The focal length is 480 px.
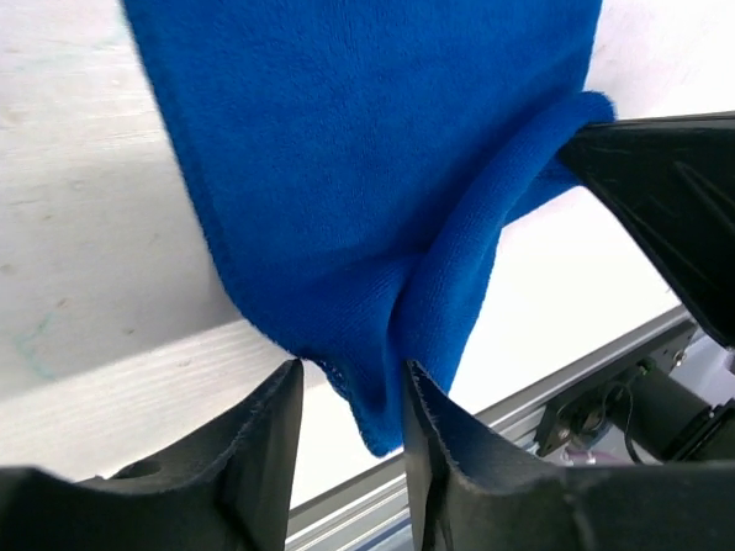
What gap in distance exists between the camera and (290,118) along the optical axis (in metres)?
0.13

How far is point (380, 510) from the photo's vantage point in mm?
302

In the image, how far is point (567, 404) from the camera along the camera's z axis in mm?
358

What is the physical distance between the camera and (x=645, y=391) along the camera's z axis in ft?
1.25

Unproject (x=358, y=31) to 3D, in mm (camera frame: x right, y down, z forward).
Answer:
(-2, -65, 129)

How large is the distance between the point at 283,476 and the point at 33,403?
0.09m

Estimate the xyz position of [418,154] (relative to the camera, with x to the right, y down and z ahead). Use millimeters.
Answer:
(17, -41, 164)

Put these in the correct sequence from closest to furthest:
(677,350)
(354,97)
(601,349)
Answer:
(354,97), (601,349), (677,350)

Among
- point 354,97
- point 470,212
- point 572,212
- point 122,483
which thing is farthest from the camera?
point 572,212

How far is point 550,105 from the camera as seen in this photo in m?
0.18

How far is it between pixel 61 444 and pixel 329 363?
3.53 inches

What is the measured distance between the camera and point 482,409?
316 millimetres

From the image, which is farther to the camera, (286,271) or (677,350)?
(677,350)

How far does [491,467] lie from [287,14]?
0.11 meters

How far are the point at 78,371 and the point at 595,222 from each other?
0.25 meters

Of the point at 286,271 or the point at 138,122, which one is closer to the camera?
the point at 138,122

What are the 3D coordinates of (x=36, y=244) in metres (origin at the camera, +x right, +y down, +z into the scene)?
(-0.081, -0.008, 0.119)

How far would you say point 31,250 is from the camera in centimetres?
11.9

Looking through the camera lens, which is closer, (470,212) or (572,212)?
(470,212)

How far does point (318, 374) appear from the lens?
20.4 centimetres

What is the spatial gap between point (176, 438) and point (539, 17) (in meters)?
0.20

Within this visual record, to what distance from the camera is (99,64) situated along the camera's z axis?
10.7cm

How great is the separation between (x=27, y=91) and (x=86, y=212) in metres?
0.03
